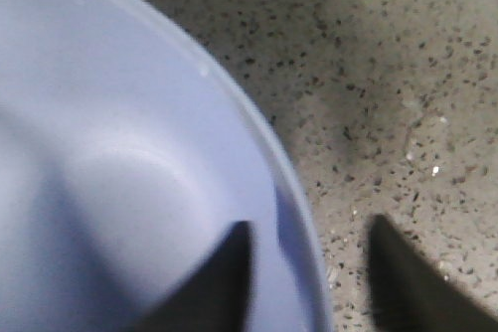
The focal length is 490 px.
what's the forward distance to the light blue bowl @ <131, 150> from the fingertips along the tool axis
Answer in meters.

approx. 0.039 m

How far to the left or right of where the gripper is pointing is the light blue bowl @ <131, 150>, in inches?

2.2 in to the left

